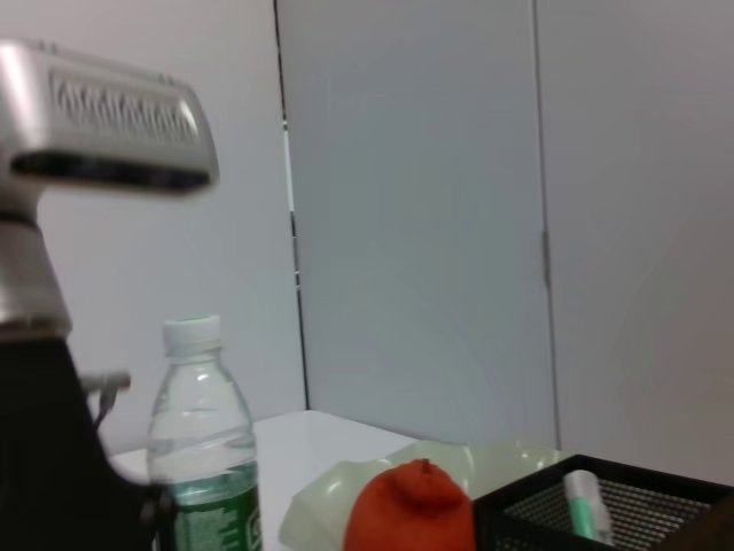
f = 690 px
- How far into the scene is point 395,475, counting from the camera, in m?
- 0.44 m
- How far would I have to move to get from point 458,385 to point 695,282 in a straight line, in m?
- 0.26 m
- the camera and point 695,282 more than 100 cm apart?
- no
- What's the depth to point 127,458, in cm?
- 75 cm
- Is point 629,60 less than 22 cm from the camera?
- no
